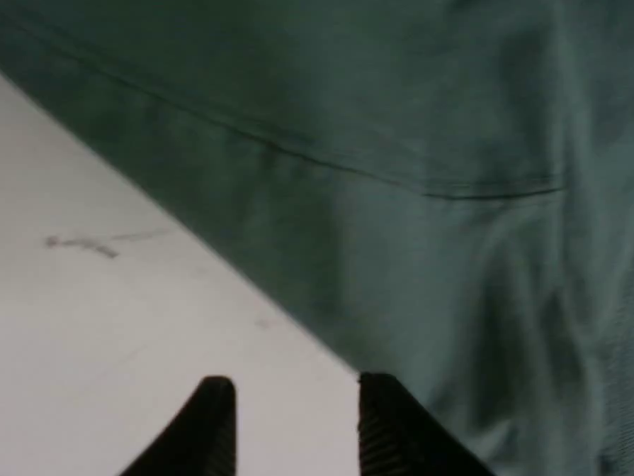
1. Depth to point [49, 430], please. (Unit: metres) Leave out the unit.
0.179
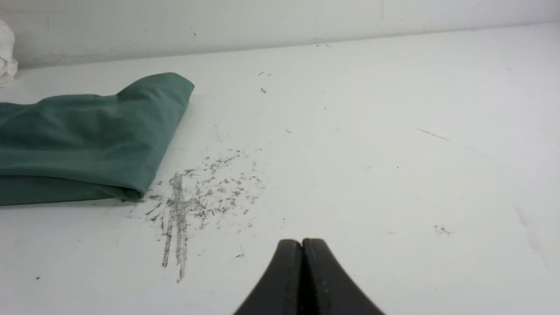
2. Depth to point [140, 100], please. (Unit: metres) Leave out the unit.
0.466
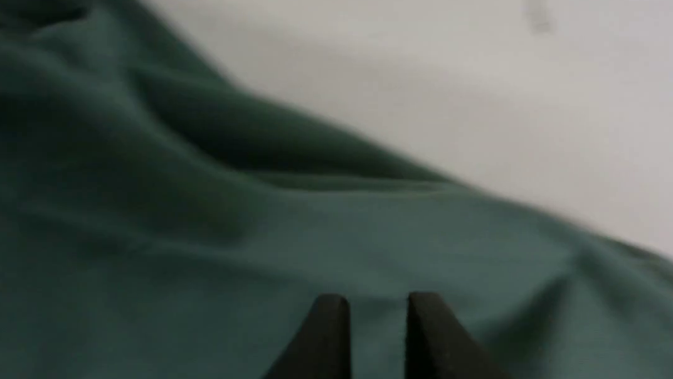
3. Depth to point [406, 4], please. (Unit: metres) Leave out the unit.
0.240
